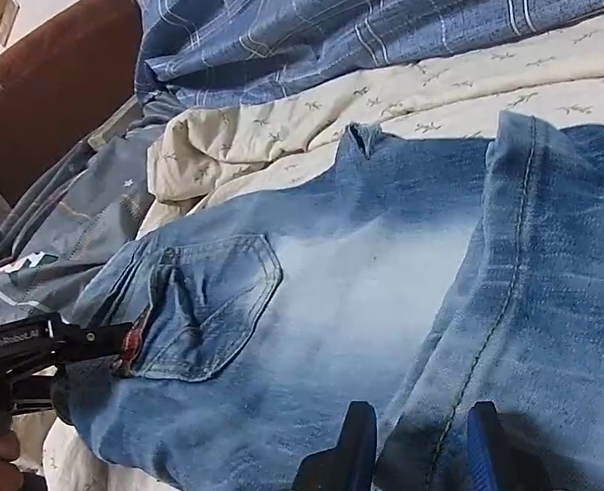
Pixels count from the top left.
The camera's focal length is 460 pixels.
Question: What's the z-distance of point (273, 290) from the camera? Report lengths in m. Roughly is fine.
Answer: 0.25 metres

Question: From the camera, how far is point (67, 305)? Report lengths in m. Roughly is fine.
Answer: 0.49 metres

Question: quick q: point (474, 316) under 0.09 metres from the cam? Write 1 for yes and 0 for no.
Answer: 0

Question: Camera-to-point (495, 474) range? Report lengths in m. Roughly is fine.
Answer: 0.08 metres

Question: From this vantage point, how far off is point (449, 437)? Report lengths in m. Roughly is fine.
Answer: 0.12 metres

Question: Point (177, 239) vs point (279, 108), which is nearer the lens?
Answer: Point (177, 239)

